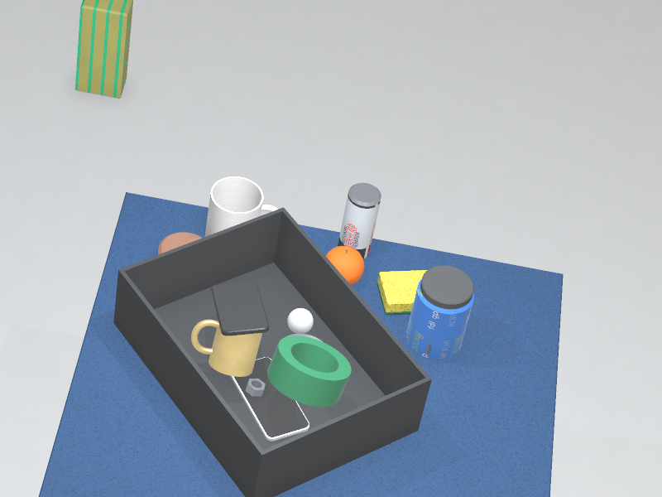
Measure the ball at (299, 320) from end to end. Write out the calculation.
True span ≈ 3.8 cm
Edges: (291, 329), (309, 312)
Span in the image = √((309 − 291)² + (329 − 312)²) = 25 px
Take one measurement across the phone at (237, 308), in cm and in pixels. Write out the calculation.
True span ≈ 7.2 cm
Edges: (216, 314), (261, 303)
Span in the image = √((261 − 216)² + (314 − 303)²) = 46 px
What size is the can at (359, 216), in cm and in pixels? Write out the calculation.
True span ≈ 11.0 cm
Edges: (353, 247), (367, 183)
Span in the image = √((367 − 353)² + (247 − 183)²) = 66 px
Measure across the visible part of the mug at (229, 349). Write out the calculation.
True span ≈ 9.9 cm
Edges: (191, 339), (255, 357)
Span in the image = √((255 − 191)² + (357 − 339)²) = 66 px
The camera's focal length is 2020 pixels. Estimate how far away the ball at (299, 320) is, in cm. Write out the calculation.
Depth = focal length × true span / span in the image = 2020 × 3.8 / 25 = 307.0 cm
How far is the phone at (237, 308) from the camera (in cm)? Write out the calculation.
Depth = focal length × true span / span in the image = 2020 × 7.2 / 46 = 316.2 cm
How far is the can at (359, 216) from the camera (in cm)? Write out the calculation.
Depth = focal length × true span / span in the image = 2020 × 11.0 / 66 = 336.7 cm
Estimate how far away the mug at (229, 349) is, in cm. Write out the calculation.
Depth = focal length × true span / span in the image = 2020 × 9.9 / 66 = 303.0 cm
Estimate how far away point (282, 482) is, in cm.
291.7
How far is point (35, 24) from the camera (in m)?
4.751
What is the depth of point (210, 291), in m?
3.193
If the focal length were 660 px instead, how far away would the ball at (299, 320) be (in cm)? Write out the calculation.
Depth = focal length × true span / span in the image = 660 × 3.8 / 25 = 100.3 cm
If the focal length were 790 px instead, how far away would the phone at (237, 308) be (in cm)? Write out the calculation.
Depth = focal length × true span / span in the image = 790 × 7.2 / 46 = 123.7 cm
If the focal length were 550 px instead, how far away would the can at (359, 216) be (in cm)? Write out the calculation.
Depth = focal length × true span / span in the image = 550 × 11.0 / 66 = 91.7 cm
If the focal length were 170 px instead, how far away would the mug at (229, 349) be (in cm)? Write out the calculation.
Depth = focal length × true span / span in the image = 170 × 9.9 / 66 = 25.5 cm
